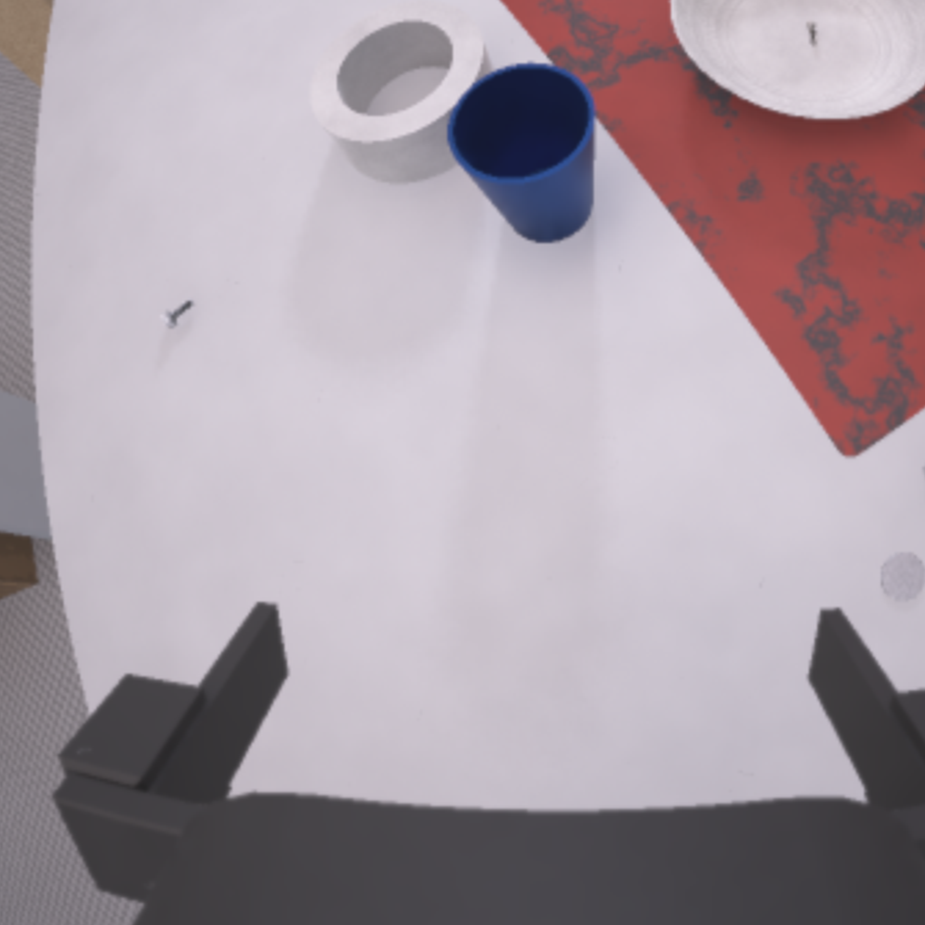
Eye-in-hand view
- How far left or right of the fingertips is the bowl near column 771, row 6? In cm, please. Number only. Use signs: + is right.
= 14.7
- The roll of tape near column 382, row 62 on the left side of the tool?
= yes
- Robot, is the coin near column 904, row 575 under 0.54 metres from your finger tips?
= yes
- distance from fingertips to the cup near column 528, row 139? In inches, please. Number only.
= 12.9
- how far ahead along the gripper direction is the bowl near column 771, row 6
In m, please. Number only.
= 0.361
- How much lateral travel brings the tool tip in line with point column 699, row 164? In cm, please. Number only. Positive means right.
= 8.7
